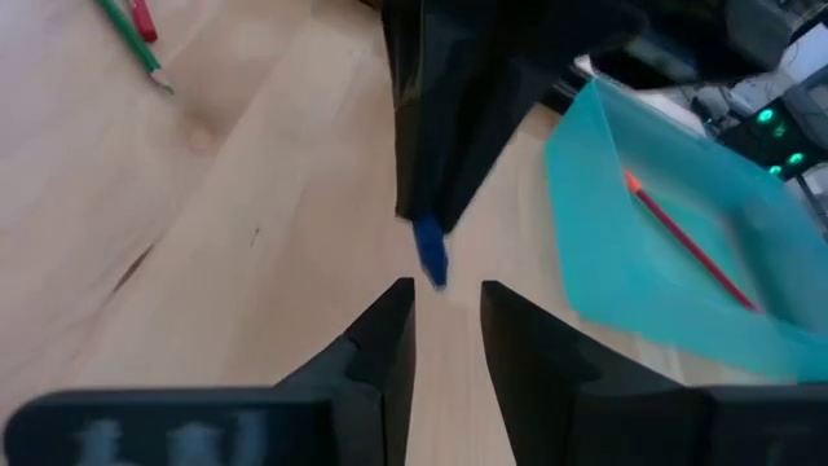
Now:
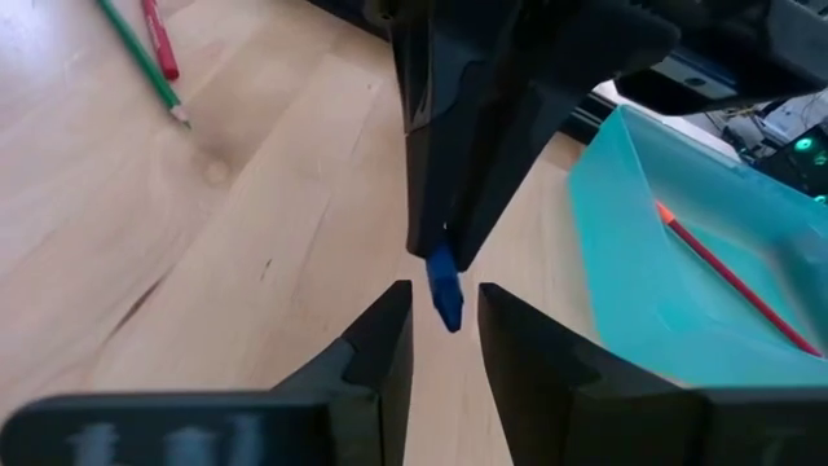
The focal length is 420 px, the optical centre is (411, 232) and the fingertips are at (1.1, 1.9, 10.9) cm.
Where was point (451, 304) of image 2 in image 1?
[437, 266]
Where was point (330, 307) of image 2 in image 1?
[318, 273]
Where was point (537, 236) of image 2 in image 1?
[513, 202]
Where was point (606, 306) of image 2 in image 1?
[573, 266]
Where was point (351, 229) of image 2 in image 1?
[335, 197]
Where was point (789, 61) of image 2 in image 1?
[743, 48]
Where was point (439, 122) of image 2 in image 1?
[427, 97]
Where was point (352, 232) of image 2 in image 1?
[337, 199]
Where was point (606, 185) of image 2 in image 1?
[579, 155]
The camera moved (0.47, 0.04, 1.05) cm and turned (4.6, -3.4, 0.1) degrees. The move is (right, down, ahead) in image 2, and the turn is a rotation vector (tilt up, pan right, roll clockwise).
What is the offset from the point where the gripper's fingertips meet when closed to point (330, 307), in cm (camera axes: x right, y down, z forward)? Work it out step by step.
Match in image 1: (318, 273)
Lens distortion: small
Corrected for the turn = (318, 273) rotated by (-4.6, 3.4, -0.1) degrees = (343, 307)
Shift in x = 343 − 330 = 13 px
Pixels from centre = 343 − 411 = -68 px
Depth = (focal length × move right − pixels from centre × move ahead) ÷ shift = (420 × 0.47 − (-68) × 1.05) ÷ 13 = (197.4 − (-71.4)) ÷ 13 = 268.8 ÷ 13 = 20.7 cm
Right of the camera = (x − centre x) × depth ÷ focal length = (330 − 411) × 20.7 ÷ 420 = -4.0 cm
Down from the camera = (y − centre y) × depth ÷ focal length = (307 − 232) × 20.7 ÷ 420 = 3.7 cm
Offset = (right, down, depth) − fingertips = (-4.0, 3.7, 20.7) − (1.1, 1.9, 10.9) = (-5.1, 1.8, 9.8) cm
Would closing now pinch that exact spot? no
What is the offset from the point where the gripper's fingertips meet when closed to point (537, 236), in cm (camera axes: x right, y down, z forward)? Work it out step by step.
Match in image 1: (513, 202)
Lens distortion: small
Corrected for the turn = (513, 202) rotated by (-4.6, 3.4, -0.1) degrees = (540, 235)
Shift in x = 540 − 537 = 3 px, too small to triangulate
Estimated depth ≈ 29.1 cm
Right of the camera = (x − centre x) × depth ÷ focal length = (537 − 411) × 29.1 ÷ 420 = 8.7 cm
Down from the camera = (y − centre y) × depth ÷ focal length = (236 − 232) × 29.1 ÷ 420 = 0.3 cm
Offset = (right, down, depth) − fingertips = (8.7, 0.3, 29.1) − (1.1, 1.9, 10.9) = (7.6, -1.6, 18.2) cm
Would closing now pinch that exact spot? no
